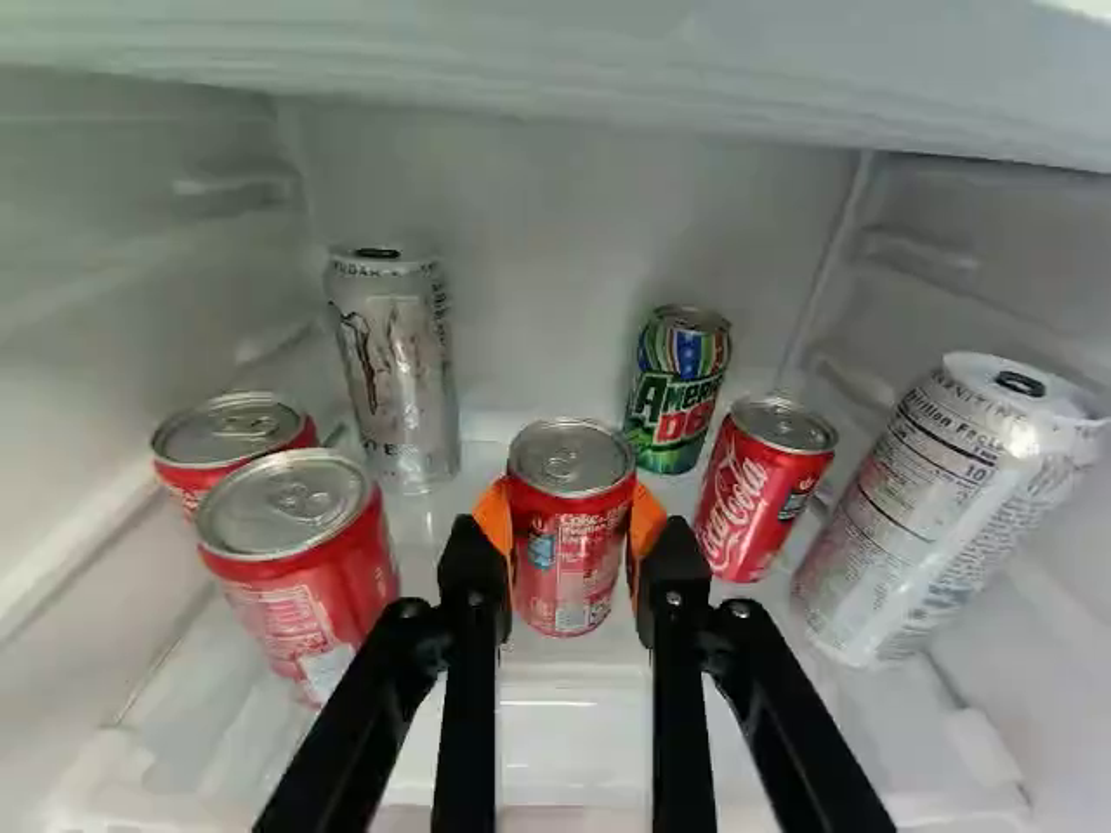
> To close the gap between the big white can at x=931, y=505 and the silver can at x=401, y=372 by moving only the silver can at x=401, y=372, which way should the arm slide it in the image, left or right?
right
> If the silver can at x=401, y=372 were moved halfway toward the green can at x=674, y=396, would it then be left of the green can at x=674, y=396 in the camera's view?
yes
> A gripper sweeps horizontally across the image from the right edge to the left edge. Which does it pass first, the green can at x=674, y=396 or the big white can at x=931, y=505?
the big white can
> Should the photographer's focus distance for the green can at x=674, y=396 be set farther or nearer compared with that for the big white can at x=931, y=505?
farther
